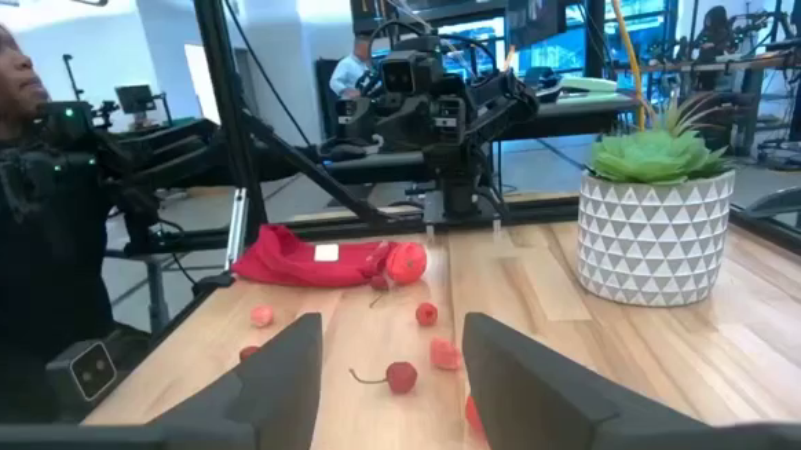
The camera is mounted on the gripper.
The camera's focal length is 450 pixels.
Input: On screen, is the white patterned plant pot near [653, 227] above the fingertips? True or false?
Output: true
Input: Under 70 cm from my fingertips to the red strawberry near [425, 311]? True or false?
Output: true
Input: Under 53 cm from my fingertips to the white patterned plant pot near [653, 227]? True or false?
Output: true
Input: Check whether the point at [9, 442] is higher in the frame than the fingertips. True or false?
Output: false
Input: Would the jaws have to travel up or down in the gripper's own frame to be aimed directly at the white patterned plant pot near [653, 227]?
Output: down
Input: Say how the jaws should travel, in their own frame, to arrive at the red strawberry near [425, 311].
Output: right 6.1 cm / down 17.0 cm / forward 32.3 cm
